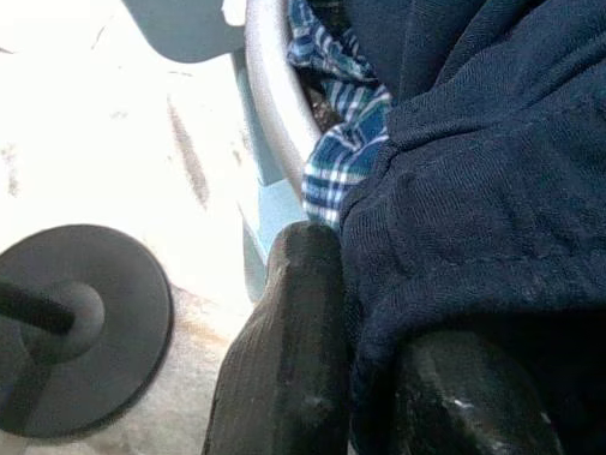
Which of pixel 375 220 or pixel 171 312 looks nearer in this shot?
pixel 375 220

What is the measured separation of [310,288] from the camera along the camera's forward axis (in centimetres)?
6.7

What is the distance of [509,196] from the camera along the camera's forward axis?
0.066 metres

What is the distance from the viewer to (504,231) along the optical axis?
0.064 m

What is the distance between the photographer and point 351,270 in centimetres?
7.7

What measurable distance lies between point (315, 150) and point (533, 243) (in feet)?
0.307

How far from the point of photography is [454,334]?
0.061m

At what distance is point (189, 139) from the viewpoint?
0.814 meters

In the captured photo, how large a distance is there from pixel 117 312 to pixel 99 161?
26.4 centimetres

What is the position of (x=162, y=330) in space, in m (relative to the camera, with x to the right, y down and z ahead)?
(-0.196, 0.144, 0.684)

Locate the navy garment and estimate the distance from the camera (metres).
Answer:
(514, 169), 0.067 metres

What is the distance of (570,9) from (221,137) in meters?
0.764

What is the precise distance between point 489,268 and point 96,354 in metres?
0.706

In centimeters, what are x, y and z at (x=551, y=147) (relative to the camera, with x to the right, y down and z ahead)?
(3.5, -1.1, 6.7)

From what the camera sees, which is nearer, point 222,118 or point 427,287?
point 427,287

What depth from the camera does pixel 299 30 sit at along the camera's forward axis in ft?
0.526

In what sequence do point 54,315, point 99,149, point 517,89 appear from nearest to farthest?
point 517,89
point 54,315
point 99,149

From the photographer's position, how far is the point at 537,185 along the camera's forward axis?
65 millimetres
